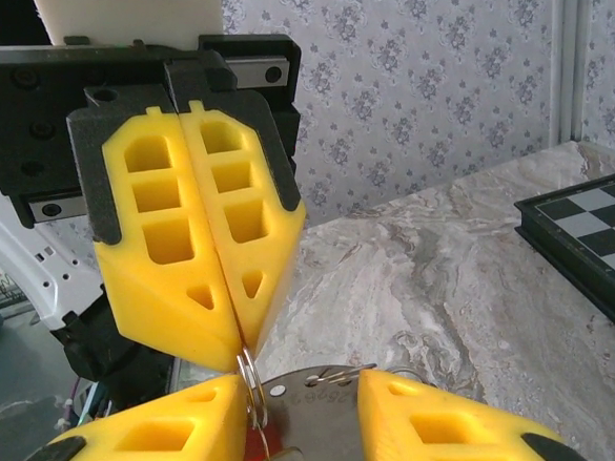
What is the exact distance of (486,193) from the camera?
26.12 inches

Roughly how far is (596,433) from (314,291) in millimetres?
341

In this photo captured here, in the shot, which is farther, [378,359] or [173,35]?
[378,359]

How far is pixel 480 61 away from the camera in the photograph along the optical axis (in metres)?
0.699

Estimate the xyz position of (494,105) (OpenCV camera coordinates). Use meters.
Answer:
(0.334, -0.224, 0.740)

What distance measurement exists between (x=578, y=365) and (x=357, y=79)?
509 mm

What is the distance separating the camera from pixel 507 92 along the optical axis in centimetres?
73.3

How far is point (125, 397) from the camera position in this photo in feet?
1.504

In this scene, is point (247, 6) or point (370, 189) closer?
point (247, 6)

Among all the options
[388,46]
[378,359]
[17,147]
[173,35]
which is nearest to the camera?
[17,147]

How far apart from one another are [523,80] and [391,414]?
2.645 ft

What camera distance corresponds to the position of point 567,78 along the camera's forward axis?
0.719 m

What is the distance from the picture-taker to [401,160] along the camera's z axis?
0.759 m

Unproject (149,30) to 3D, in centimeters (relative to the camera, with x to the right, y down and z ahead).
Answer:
(-5.1, -6.4, 13.1)

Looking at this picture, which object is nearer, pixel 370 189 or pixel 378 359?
pixel 378 359

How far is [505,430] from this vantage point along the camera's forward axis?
65 millimetres

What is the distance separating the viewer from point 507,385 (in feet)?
1.248

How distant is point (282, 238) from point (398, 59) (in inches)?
25.90

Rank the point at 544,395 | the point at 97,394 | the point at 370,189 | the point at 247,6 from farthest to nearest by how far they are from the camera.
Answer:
the point at 370,189, the point at 247,6, the point at 97,394, the point at 544,395

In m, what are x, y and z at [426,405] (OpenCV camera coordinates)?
(0.021, 0.031, 0.073)

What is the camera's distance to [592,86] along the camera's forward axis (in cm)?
69.8

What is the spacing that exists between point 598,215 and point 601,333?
15.3cm

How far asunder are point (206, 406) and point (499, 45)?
2.571ft
